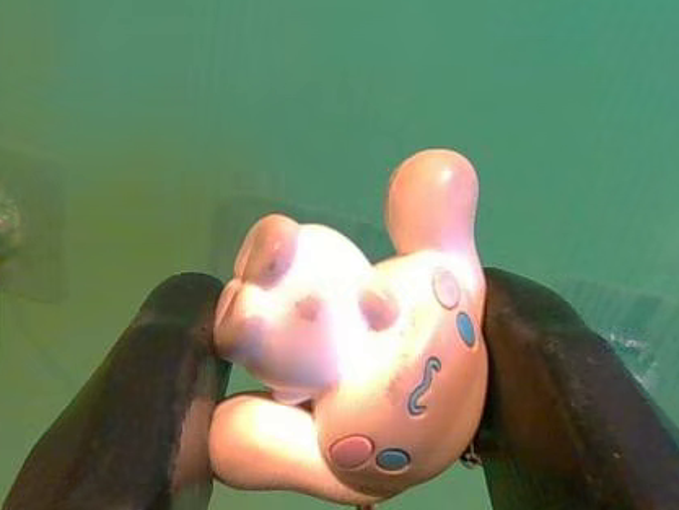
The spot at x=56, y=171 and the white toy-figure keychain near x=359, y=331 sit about 5.8 inches from each other.
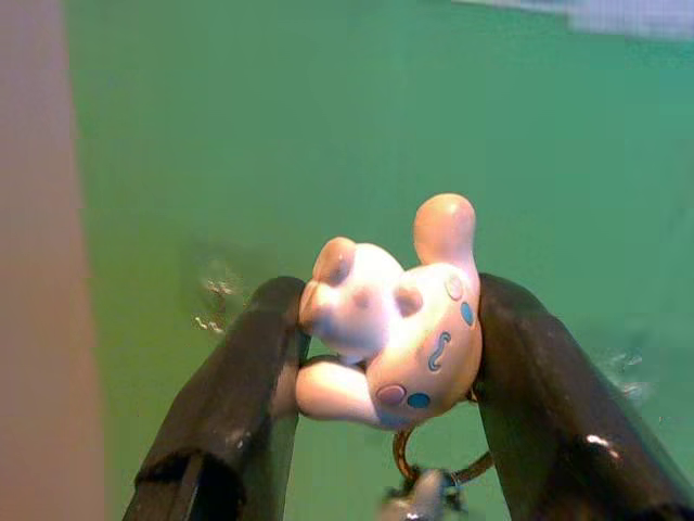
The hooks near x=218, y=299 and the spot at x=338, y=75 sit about 5.3 inches from each other.
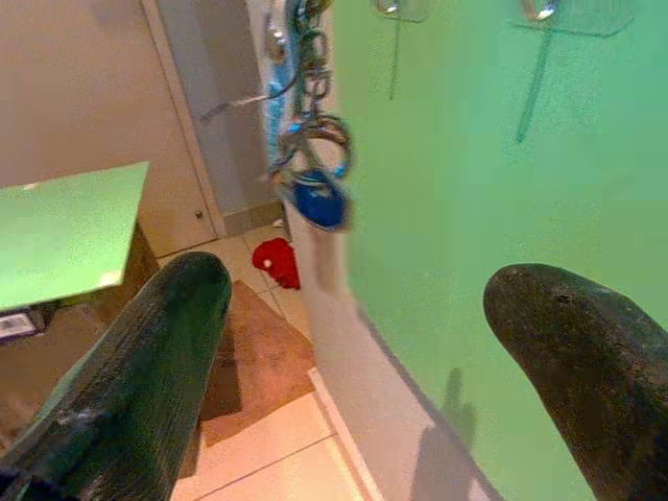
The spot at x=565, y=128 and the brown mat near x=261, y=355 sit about 38.9 inches from each other.
